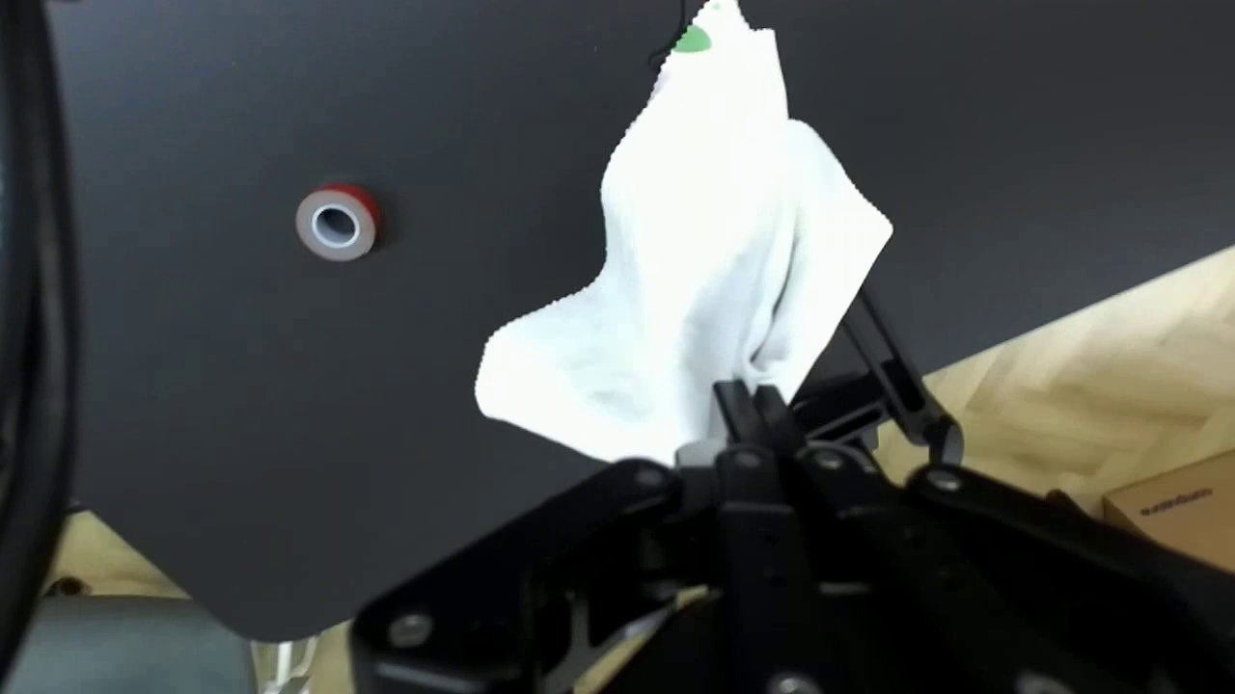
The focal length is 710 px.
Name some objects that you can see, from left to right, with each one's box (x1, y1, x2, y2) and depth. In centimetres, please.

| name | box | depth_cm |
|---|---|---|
| gray chair | [0, 597, 257, 694] | 114.7 |
| red tape roll | [296, 184, 381, 261] | 50.1 |

